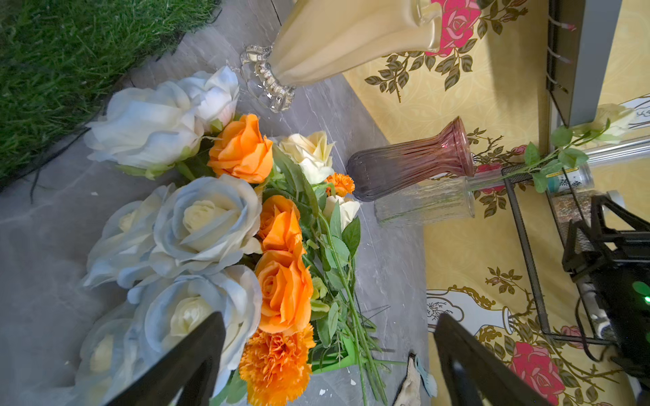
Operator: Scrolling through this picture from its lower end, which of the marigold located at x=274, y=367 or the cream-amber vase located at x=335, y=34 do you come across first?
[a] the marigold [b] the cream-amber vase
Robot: [a] the marigold
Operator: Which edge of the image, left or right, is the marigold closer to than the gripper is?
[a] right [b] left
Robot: [b] left
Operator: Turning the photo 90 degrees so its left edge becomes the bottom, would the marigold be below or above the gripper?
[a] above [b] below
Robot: [b] below
